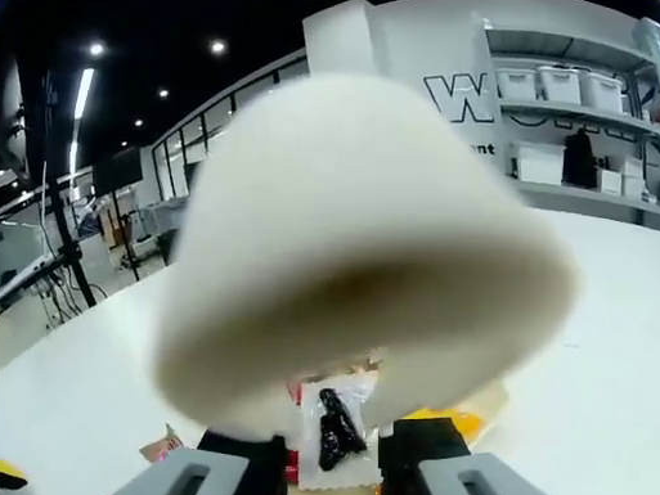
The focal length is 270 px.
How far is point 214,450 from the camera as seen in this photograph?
2.24 inches

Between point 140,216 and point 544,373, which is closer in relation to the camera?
point 544,373

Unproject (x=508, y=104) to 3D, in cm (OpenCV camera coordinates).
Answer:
(112.7, -93.2, 127.3)

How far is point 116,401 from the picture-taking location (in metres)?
0.180

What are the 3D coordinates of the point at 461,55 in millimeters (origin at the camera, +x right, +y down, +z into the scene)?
(1141, -1709, 1736)

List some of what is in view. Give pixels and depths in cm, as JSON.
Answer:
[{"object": "shallow beige container", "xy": [481, 409], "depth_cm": 12.3}]

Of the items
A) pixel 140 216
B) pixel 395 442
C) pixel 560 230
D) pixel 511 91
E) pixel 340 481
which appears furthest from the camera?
pixel 140 216

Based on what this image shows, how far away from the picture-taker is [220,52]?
109.91 inches

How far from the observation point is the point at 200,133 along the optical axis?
4.341 metres

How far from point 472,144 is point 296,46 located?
2.611 meters

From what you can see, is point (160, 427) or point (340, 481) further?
point (160, 427)

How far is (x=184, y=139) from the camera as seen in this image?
15.159 feet

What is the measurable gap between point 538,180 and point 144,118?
5.647 m

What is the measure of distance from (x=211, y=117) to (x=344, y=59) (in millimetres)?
3035

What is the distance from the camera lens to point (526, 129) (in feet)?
5.483

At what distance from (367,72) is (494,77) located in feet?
3.701

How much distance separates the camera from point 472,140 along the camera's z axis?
1.981 metres

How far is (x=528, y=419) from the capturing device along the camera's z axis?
12.4 centimetres
